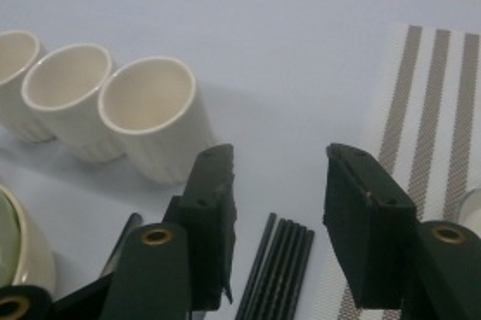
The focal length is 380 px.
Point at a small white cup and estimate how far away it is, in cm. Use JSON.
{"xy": [151, 106], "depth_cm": 26.7}
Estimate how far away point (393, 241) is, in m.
0.07
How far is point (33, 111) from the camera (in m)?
0.24
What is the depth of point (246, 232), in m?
0.24
